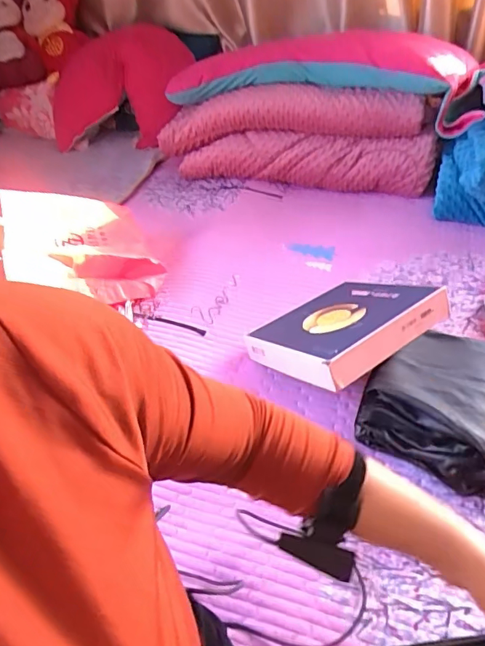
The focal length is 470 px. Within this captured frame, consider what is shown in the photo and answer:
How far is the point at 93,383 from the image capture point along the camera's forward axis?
223mm

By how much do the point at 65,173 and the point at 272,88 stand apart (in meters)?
0.773

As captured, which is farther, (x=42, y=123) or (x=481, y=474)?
(x=42, y=123)

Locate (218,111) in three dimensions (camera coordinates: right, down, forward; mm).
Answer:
(-63, -561, 1246)

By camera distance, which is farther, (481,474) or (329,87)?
(329,87)

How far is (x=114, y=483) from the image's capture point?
0.745 ft

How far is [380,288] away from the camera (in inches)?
33.53

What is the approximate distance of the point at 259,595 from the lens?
0.583 metres

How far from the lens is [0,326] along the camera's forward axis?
7.76 inches

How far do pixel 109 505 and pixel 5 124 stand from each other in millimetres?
1796

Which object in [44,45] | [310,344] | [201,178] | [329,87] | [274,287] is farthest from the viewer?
[44,45]

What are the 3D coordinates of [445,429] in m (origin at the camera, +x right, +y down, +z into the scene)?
(0.264, 0.139, 0.613)

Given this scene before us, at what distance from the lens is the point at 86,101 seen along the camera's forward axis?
5.034ft

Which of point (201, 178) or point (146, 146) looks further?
point (146, 146)

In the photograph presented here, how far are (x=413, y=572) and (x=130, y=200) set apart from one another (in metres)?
1.108

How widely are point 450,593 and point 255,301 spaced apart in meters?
0.601

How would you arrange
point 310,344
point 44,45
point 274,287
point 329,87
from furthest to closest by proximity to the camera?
point 44,45, point 329,87, point 274,287, point 310,344

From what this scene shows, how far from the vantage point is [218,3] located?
1.351 meters

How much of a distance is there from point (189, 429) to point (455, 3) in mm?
1454

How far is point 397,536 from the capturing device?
16.24 inches

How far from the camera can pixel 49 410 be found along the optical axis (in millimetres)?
205

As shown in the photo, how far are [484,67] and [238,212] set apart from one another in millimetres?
676

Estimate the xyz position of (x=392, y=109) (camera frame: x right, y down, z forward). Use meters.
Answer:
(0.375, -0.532, 1.171)
